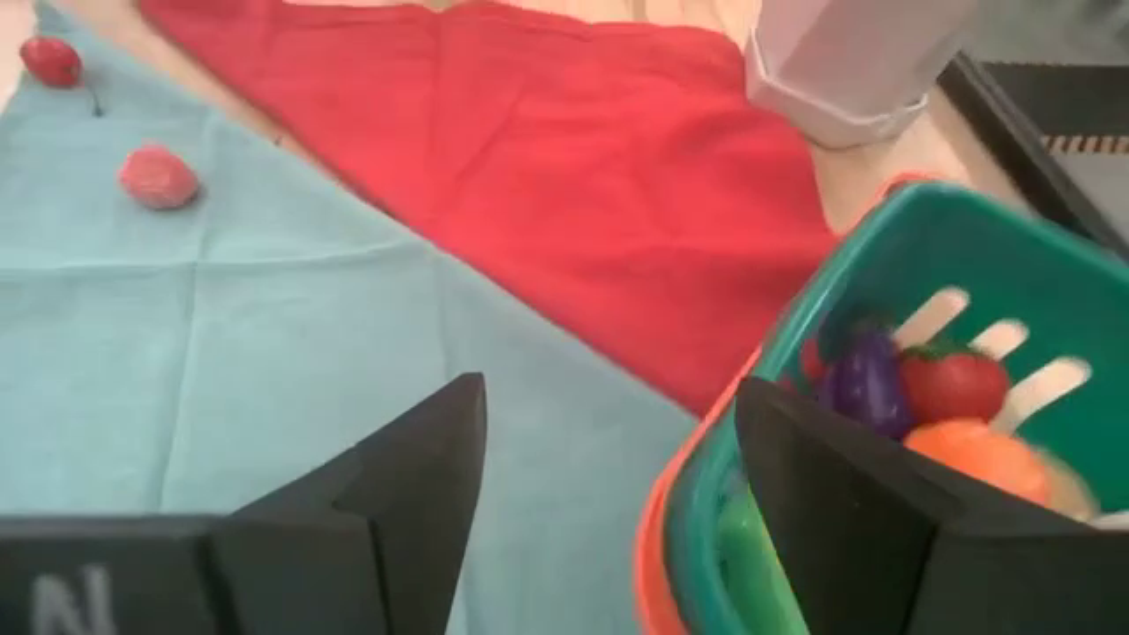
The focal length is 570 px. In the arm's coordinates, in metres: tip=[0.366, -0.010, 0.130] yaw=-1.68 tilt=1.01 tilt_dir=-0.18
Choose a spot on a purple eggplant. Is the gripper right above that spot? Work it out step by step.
Purple eggplant: at (868, 378)
Going straight down, the gripper lands at: (552, 572)
Offset right in the picture ≈ 0.135 m
Offset up in the picture ≈ 0.075 m
Picture right, in the arm's axes = (cos(yaw), sin(yaw)) = (cos(-1.68), sin(-1.68)) = (-0.109, -0.994)
Picture up, in the arm's axes = (-sin(yaw), cos(yaw)) = (0.994, -0.109)
Move = offset right · picture right + offset up · picture up = 0.135 · (-0.109, -0.994) + 0.075 · (0.994, -0.109) = (0.060, -0.142) m
Target = tip + move = (0.366, -0.010) + (0.060, -0.142) = (0.426, -0.152) m
Length of the move = √(0.060² + (-0.142)²) = 0.154 m
Lined up (within 0.02 m)? 0.154 ≥ 0.02, so no
